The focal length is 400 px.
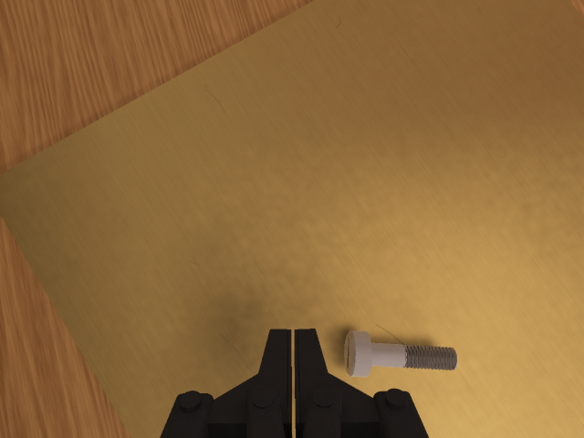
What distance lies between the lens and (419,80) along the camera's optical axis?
250 mm

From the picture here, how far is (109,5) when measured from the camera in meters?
0.244

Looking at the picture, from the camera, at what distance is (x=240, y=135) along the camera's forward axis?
0.235 metres

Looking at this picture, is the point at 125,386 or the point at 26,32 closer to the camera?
the point at 125,386

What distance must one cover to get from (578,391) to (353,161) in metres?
0.182

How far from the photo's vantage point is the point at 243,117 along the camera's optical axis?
0.237 metres

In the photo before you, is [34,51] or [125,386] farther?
[34,51]

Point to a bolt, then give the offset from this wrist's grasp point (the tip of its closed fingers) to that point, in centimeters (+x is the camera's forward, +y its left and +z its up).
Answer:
[392,355], offset (9.4, -5.1, -3.3)

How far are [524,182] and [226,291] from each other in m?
0.189

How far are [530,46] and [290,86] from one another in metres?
0.159

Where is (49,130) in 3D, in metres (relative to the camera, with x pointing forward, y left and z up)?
(0.229, 0.138, 0.050)

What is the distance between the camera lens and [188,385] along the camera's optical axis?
21.2 cm

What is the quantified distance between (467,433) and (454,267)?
9.0cm

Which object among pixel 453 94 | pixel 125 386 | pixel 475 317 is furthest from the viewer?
pixel 453 94

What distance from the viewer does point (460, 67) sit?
254 millimetres

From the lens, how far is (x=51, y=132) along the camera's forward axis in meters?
0.229

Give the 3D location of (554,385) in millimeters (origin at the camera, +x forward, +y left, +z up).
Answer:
(227, -148, -94)

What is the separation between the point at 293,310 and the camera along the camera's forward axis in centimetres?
22.2
